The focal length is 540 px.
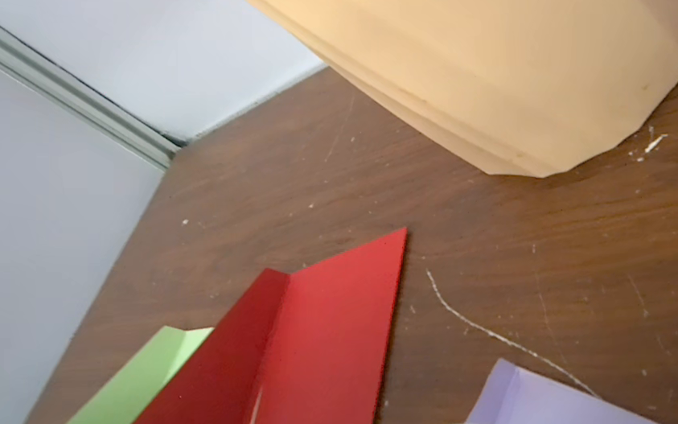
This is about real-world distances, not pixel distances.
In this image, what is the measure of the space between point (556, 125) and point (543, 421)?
0.380ft

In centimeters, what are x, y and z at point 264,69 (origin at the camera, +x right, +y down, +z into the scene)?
(-8.0, -15.4, 63.3)

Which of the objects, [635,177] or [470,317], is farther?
[470,317]

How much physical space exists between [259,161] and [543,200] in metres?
0.38

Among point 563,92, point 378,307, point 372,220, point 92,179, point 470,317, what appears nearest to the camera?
point 563,92

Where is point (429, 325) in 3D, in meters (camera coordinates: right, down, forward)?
(0.048, 0.054, 0.275)

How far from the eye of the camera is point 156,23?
637 mm

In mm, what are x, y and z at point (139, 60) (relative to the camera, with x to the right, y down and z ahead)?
(-235, -175, 702)

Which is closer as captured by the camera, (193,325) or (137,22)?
(193,325)

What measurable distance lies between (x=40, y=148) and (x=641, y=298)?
75.7 centimetres

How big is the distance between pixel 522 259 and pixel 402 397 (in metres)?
0.09

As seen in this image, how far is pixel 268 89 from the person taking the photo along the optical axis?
2.157 feet

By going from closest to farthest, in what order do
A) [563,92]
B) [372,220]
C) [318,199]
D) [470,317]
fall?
[563,92] < [470,317] < [372,220] < [318,199]

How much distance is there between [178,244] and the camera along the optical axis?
62.3cm

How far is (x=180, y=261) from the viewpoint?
0.59 meters

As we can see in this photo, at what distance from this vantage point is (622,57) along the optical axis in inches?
7.91

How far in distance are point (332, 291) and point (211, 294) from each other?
174 millimetres

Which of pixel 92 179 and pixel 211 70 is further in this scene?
pixel 92 179

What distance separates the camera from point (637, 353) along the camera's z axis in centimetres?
18.6

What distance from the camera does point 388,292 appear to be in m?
0.31

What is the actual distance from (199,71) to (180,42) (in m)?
0.04

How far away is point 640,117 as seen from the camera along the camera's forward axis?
22.3 centimetres

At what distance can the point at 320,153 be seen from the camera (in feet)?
1.55
